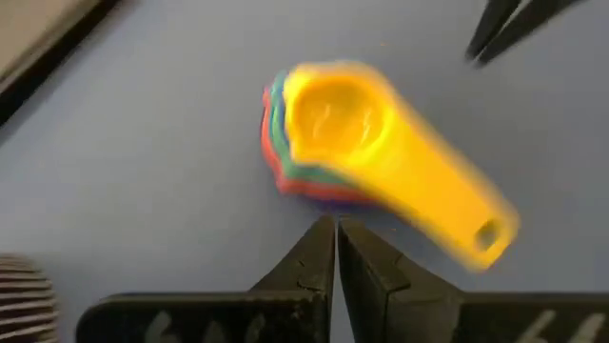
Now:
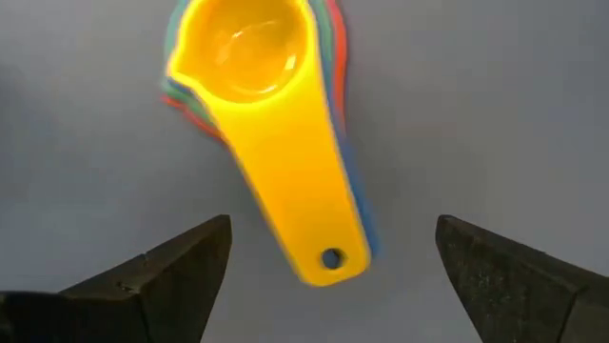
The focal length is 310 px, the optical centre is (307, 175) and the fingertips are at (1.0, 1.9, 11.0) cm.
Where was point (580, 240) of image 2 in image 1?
out of view
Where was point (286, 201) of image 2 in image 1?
[435, 205]
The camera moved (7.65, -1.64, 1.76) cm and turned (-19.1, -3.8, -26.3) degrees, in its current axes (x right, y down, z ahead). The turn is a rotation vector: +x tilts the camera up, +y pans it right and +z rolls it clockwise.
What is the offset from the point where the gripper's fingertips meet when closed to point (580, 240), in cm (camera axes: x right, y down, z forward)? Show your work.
Match in image 1: out of view, so can't triangulate
Estimated depth: about 16.3 cm
Right of the camera: about 14.6 cm
Down from the camera: about 3.4 cm
Offset = (right, down, depth) - fingertips = (14.6, 3.4, 16.3) - (1.0, 1.9, 11.0) = (13.6, 1.5, 5.3) cm
Would closing now pinch that exact spot? no
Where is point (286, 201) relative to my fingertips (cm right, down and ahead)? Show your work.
Match in image 1: (435, 205)
Lens distortion: small
Corrected for the turn = (435, 205) rotated by (19.1, 3.8, 26.3) degrees = (454, 164)
Parallax in x = 454 - 286 = 168 px
Pixels from centre = 454 - 307 = 147 px
Depth = (focal length * move right - pixels from centre * move ahead) / parallax = (310 * 7.65 - 147 * 1.76) / 168 = (2371.5 - 258.72) / 168 = 2112.78 / 168 = 12.6 cm
Right of the camera = (x - centre x) * depth / focal length = (286 - 307) * 12.6 / 310 = -0.9 cm
Down from the camera = (y - centre y) * depth / focal length = (201 - 175) * 12.6 / 310 = 1.1 cm
Offset = (right, down, depth) - fingertips = (-0.9, 1.1, 12.6) - (1.0, 1.9, 11.0) = (-1.9, -0.8, 1.6) cm
Would closing now pinch that exact spot? no
